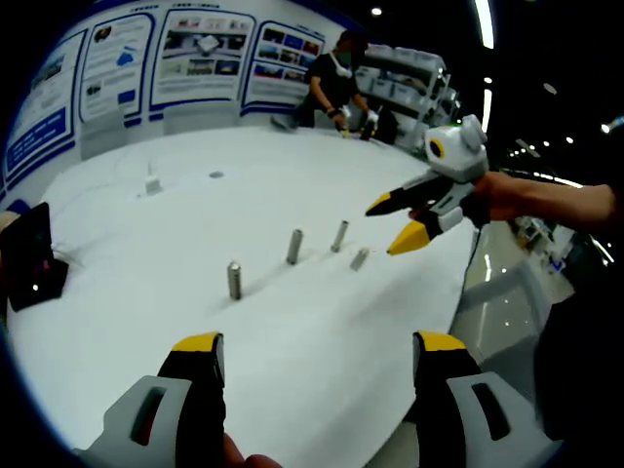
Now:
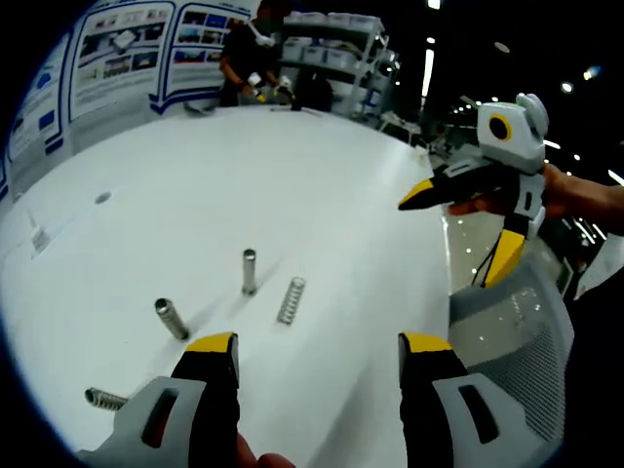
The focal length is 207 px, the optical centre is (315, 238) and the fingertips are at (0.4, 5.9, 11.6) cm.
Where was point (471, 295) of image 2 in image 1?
[476, 291]
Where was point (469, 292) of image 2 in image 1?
[477, 287]
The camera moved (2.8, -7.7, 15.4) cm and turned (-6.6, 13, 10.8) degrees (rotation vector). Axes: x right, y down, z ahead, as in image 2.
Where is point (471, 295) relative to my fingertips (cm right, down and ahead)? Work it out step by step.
Same point in image 1: (476, 291)
Lens distortion: too large to triangulate
Depth by eye ~ 23.6 cm
Right of the camera ~ 23.3 cm
Down from the camera ~ 8.5 cm
From the fingertips = (right, down, depth) - fingertips = (23.3, 8.5, 23.6) - (0.4, 5.9, 11.6) = (22.9, 2.6, 12.0) cm
Would the fingertips close on that exact spot? no
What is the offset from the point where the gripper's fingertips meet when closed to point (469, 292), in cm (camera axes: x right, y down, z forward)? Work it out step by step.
Same point in image 1: (477, 287)
Lens distortion: too large to triangulate
Depth by eye ~ 24.2 cm
Right of the camera ~ 23.3 cm
Down from the camera ~ 8.0 cm
From the fingertips = (right, down, depth) - fingertips = (23.3, 8.0, 24.2) - (0.4, 5.9, 11.6) = (22.9, 2.1, 12.6) cm
Would the fingertips close on that exact spot? no
